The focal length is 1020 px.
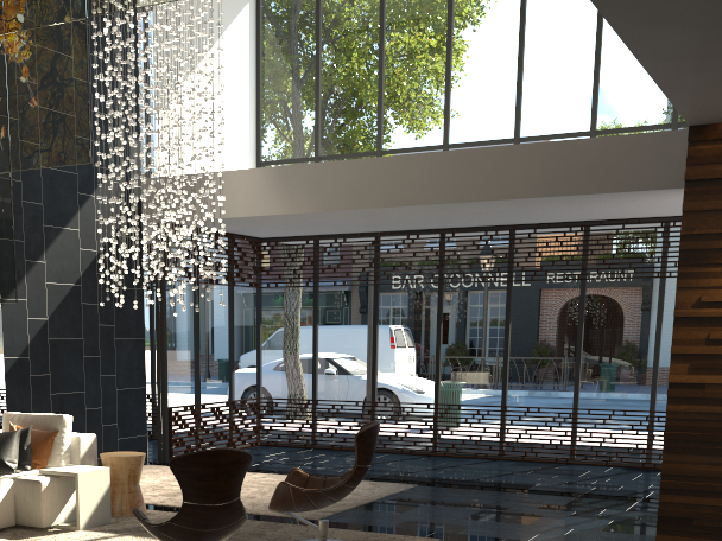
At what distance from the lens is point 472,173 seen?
10786 millimetres

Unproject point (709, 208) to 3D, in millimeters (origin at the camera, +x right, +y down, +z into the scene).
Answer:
(2171, -341, 7003)

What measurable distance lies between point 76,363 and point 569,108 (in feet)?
20.6

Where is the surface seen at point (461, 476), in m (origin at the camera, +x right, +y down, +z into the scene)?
(1.12, 2.21, 11.23)

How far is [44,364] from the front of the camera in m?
10.3

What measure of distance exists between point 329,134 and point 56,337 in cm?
500

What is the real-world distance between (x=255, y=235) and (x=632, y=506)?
257 inches

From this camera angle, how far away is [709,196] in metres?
7.02

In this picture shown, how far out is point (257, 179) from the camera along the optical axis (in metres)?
11.8

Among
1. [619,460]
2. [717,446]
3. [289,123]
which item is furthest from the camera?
[289,123]

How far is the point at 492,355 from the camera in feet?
42.5

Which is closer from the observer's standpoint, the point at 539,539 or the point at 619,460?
the point at 539,539

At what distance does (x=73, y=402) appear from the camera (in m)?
10.7

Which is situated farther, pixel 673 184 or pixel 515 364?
pixel 515 364

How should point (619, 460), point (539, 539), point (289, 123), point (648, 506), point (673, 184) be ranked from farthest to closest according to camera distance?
point (289, 123)
point (619, 460)
point (673, 184)
point (648, 506)
point (539, 539)

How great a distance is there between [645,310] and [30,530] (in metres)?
7.58

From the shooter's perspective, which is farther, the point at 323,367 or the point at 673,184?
the point at 323,367

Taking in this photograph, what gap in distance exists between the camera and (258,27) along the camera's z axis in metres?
14.5

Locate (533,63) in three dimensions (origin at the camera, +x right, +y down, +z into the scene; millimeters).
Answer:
(1937, -2249, 13042)

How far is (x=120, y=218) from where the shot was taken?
1051cm

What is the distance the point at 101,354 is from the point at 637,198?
18.6ft

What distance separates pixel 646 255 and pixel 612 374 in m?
1.35

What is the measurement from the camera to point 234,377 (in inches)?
537
